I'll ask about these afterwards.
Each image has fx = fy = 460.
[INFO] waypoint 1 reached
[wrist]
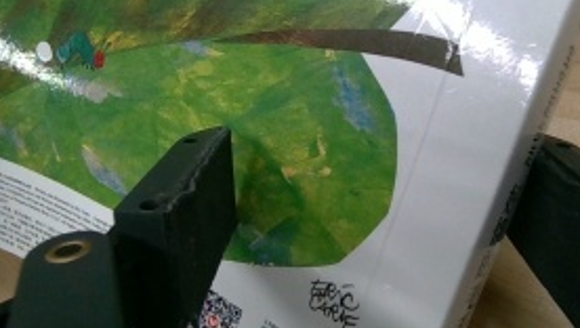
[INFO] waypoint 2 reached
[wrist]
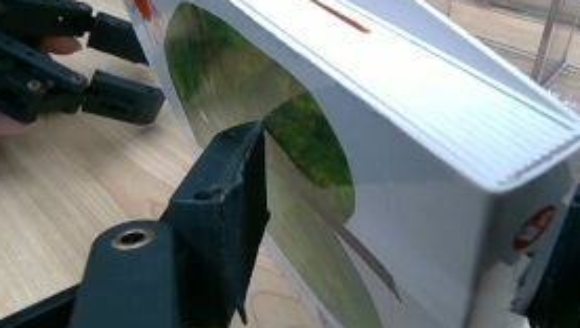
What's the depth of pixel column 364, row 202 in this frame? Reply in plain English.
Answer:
The depth is 0.077 m.
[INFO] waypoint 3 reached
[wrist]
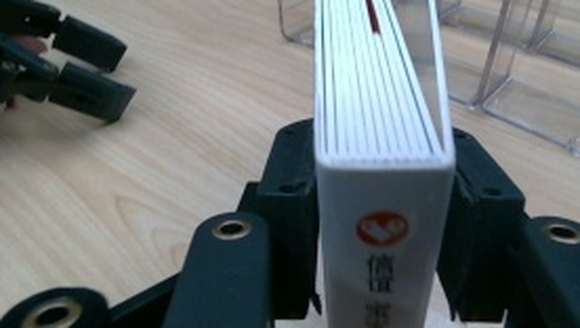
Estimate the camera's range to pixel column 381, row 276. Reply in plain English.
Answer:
Roughly 0.074 m from the viewpoint.
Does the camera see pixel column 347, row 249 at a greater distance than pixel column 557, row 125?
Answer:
No.
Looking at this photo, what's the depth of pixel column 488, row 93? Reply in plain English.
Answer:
Around 0.263 m.
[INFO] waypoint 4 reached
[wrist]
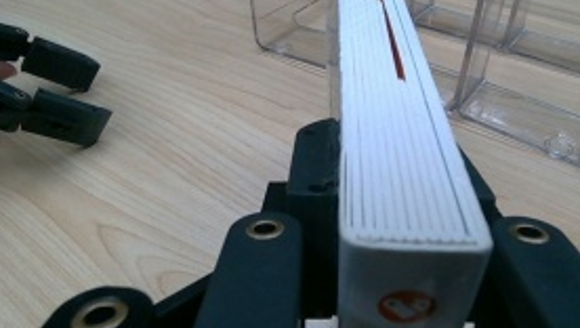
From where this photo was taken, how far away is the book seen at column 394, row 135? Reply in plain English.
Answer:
0.074 m, roughly.
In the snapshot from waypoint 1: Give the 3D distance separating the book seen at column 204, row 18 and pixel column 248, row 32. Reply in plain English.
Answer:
I get 0.012 m.
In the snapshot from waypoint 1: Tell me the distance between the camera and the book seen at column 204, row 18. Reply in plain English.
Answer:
I'd say 0.103 m.
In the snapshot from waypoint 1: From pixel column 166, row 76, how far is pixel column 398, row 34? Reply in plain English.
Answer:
Looks like 0.055 m.
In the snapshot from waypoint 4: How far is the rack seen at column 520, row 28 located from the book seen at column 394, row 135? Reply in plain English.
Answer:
Close to 0.320 m.
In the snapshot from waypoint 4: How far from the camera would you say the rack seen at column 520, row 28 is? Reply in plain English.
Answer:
About 0.332 m from the camera.
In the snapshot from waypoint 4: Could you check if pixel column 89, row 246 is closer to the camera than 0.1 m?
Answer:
No.
